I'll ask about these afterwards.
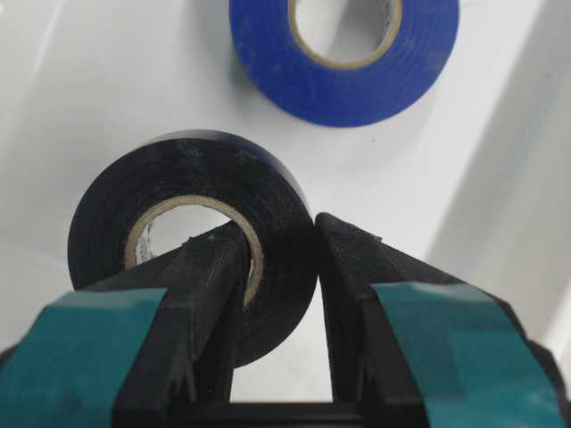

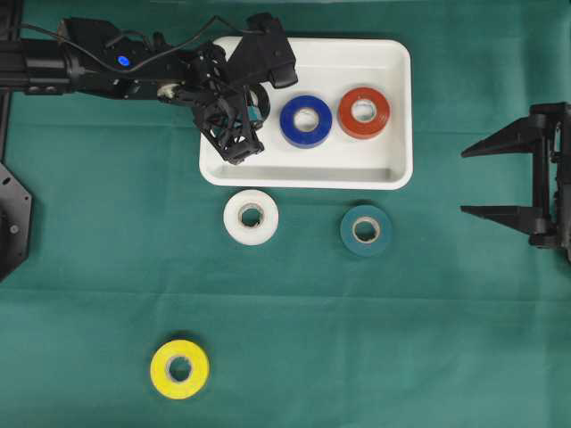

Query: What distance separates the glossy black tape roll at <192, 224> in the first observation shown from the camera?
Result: about 21.0 cm
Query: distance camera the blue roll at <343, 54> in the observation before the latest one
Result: about 20.2 cm
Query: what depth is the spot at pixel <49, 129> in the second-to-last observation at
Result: about 21.2 cm
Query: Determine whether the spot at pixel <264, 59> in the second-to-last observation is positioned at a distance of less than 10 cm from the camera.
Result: no
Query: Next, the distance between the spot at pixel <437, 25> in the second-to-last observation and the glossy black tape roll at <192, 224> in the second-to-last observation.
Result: about 11.0 cm
